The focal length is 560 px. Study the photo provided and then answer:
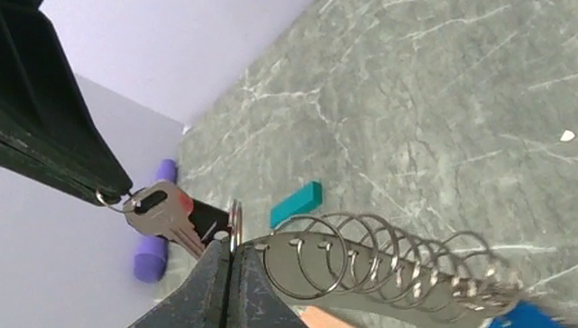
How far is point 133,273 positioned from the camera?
847 mm

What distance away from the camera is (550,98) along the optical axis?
16.41 inches

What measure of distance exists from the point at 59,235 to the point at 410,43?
1.842 feet

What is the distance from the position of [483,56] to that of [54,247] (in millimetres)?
626

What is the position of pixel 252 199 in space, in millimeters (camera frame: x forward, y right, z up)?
(718, -48, -46)

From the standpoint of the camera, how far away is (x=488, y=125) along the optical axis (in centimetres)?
45.2

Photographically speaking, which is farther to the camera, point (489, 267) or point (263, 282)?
point (489, 267)

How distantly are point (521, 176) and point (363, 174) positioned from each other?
0.175 m

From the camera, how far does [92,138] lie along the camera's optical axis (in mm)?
206

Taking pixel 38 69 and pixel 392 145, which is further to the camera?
pixel 392 145

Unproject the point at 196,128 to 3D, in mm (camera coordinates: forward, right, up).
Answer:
(982, -164, 62)

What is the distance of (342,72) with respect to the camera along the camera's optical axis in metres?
0.663

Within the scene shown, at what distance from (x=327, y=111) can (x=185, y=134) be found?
43.3 cm

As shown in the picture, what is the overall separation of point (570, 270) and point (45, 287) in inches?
25.98

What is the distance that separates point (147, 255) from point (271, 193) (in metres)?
0.264

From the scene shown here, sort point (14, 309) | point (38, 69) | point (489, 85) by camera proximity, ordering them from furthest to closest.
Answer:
point (14, 309) > point (489, 85) > point (38, 69)

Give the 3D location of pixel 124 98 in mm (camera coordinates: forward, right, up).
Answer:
(1004, -299, 118)

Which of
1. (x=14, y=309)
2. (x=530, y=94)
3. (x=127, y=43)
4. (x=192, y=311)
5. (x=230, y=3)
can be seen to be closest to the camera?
(x=192, y=311)

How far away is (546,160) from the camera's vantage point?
0.397 metres

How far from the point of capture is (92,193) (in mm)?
197

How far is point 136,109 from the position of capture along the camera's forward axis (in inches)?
39.74

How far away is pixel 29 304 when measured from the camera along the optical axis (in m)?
0.726
